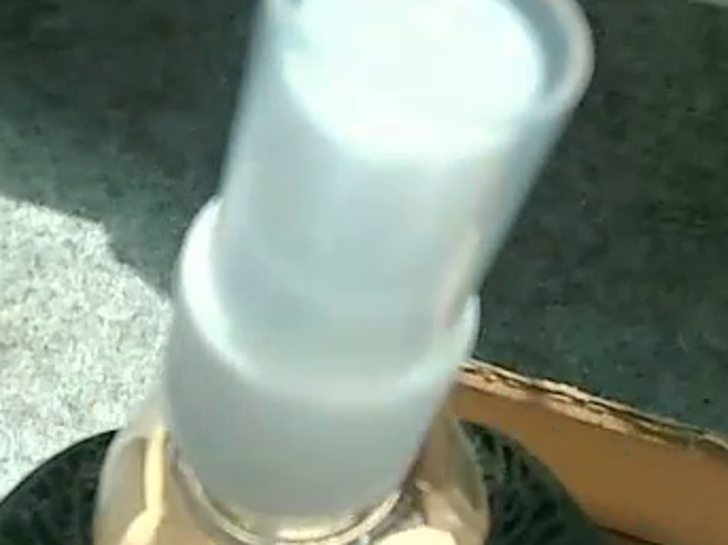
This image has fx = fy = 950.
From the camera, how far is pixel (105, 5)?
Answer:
0.242m.
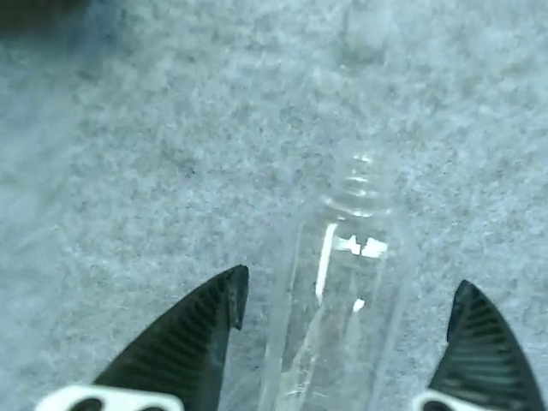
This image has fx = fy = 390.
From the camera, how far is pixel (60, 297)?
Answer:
0.143m.
